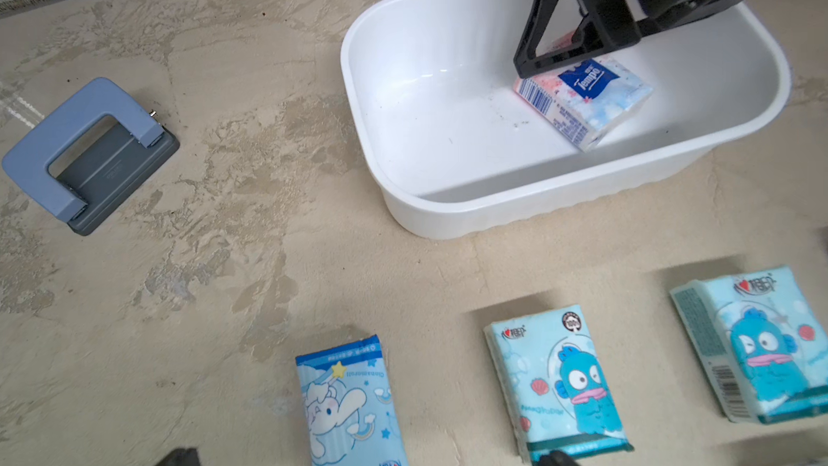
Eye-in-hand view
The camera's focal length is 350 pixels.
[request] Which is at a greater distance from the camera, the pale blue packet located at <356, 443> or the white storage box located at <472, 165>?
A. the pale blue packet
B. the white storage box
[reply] B.
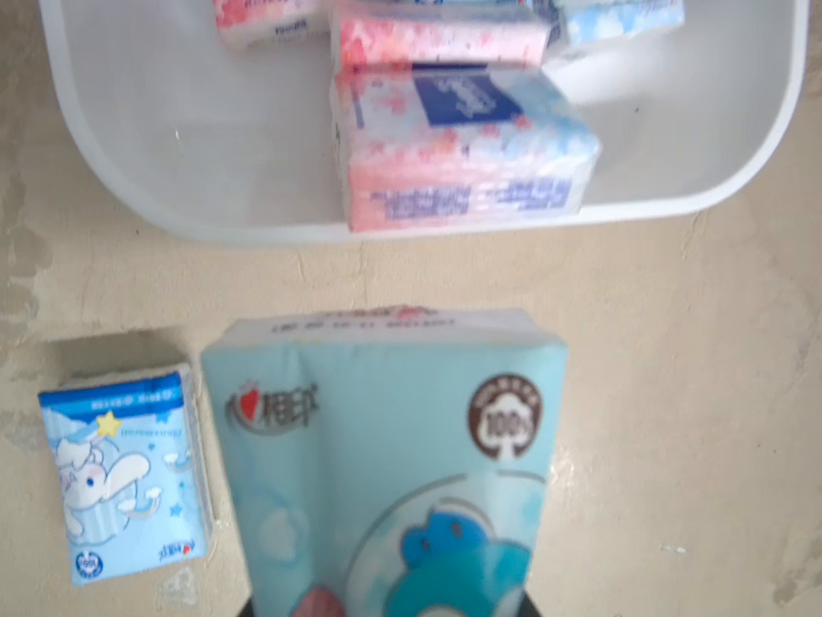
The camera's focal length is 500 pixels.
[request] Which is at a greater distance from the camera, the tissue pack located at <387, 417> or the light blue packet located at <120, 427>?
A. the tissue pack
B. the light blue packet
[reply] B.
